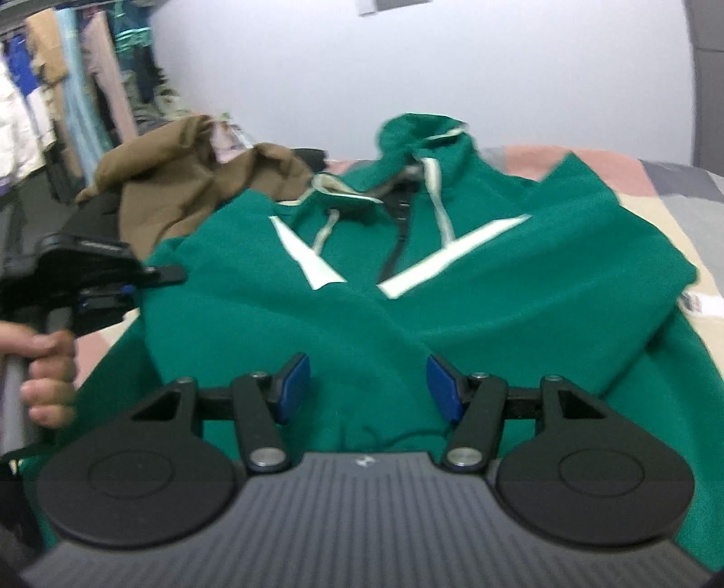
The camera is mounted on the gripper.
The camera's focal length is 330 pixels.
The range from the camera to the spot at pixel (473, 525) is 0.038 metres.
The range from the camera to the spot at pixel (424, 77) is 1.247 metres.
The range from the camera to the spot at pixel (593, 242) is 0.219 metres.
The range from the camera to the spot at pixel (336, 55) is 1.297 metres.
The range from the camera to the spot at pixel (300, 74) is 1.406 metres.
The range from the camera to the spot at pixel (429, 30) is 1.104 metres.
